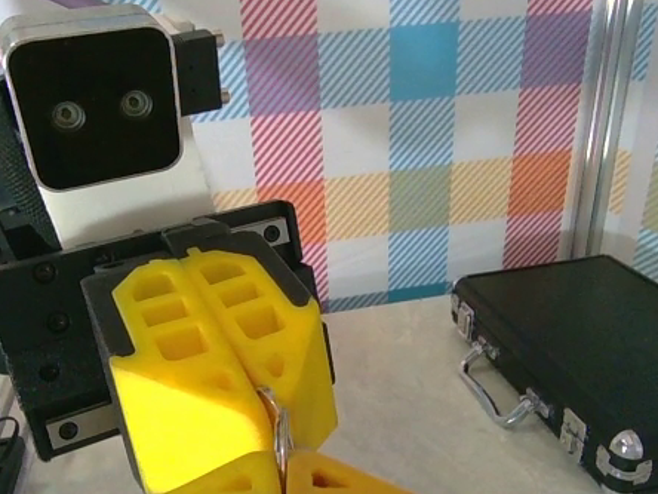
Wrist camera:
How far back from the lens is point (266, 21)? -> ~661mm.
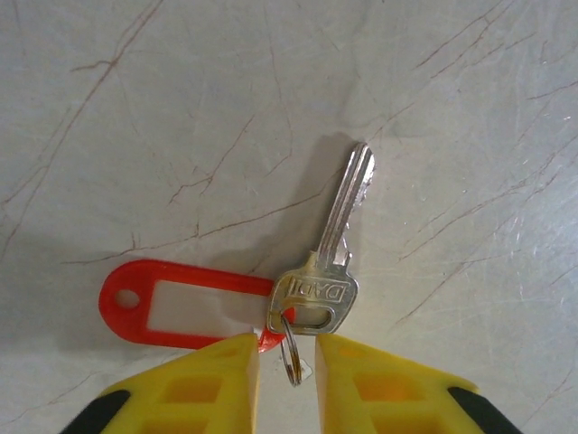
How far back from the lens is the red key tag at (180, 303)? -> ~89mm.
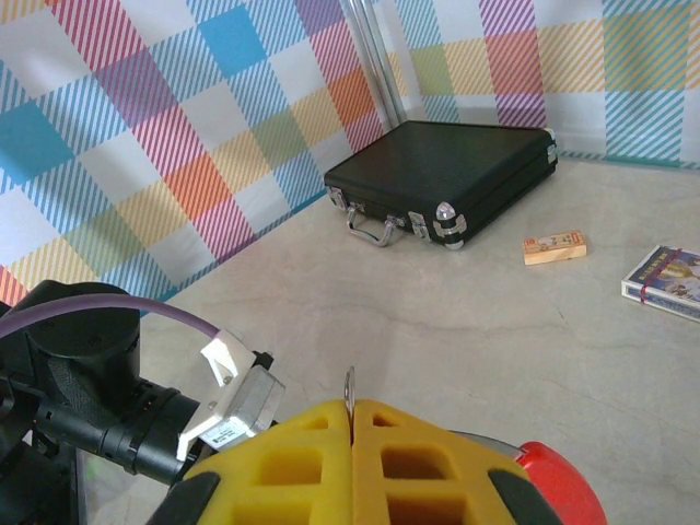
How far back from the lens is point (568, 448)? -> ~298mm.
